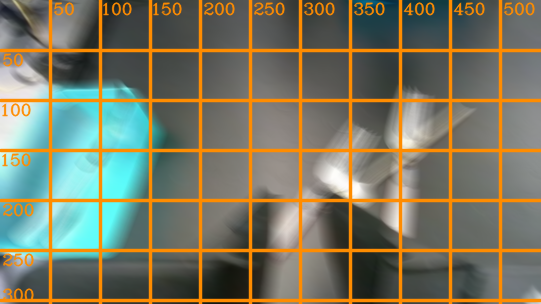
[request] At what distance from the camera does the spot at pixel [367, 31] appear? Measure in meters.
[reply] From the lens, the spot at pixel [367, 31] is about 0.360 meters away.
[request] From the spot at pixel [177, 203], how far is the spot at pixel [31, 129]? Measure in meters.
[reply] The estimated distance from the spot at pixel [31, 129] to the spot at pixel [177, 203] is 0.195 meters.
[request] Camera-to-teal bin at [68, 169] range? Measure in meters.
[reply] The teal bin at [68, 169] lies at roughly 0.350 meters from the camera.
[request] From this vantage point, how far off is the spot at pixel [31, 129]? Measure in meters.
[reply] Seen from the camera, the spot at pixel [31, 129] lies at a depth of 0.314 meters.
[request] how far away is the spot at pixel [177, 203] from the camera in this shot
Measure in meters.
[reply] The spot at pixel [177, 203] lies at roughly 0.299 meters from the camera.
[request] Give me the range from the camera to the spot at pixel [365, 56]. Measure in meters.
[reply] The range from the camera to the spot at pixel [365, 56] is 0.341 meters.
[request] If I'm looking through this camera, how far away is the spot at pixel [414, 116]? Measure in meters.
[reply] The photo places the spot at pixel [414, 116] at a depth of 0.287 meters.
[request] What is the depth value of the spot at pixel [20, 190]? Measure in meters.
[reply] The spot at pixel [20, 190] is at a depth of 0.305 meters.
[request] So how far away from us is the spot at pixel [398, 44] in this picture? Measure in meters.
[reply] The distance from the camera to the spot at pixel [398, 44] is 0.339 meters.
